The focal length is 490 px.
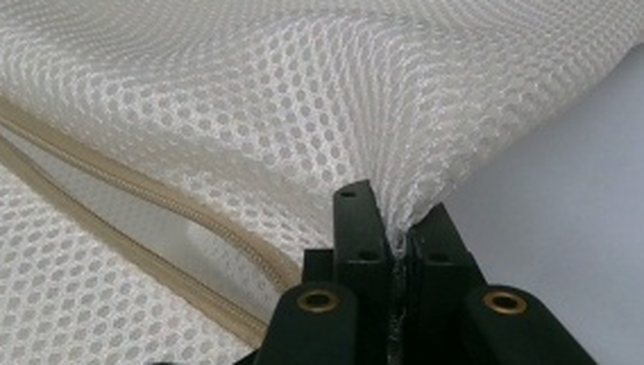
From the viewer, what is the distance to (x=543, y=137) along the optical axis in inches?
8.01

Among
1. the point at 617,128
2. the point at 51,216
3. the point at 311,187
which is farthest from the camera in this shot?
the point at 617,128

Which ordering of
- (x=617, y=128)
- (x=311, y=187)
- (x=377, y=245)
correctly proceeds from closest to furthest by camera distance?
(x=377, y=245)
(x=311, y=187)
(x=617, y=128)

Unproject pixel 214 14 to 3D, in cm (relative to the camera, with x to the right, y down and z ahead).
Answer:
(-4.5, -7.0, 21.2)

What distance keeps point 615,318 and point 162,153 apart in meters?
0.158

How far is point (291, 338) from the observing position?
0.207 feet

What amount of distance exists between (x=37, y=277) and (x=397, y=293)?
0.105 metres

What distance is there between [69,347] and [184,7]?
14.7 centimetres

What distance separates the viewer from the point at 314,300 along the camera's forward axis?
0.239ft

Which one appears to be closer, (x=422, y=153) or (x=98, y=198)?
(x=422, y=153)

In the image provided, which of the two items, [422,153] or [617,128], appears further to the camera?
[617,128]

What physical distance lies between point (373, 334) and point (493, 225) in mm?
123

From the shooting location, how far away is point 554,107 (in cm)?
12.0

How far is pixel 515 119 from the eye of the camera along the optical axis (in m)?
0.107

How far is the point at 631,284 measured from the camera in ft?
0.553

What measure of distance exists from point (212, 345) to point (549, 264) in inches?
4.94

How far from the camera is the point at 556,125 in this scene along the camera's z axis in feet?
0.673

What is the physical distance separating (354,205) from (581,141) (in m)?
0.146

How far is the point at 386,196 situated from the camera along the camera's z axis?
3.90 inches

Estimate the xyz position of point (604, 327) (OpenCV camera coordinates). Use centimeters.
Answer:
(9.7, 5.0, 16.2)

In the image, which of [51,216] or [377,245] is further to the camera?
[51,216]

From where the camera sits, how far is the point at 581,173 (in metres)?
0.192

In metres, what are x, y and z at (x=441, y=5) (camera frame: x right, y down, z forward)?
(0.047, -0.070, 0.196)
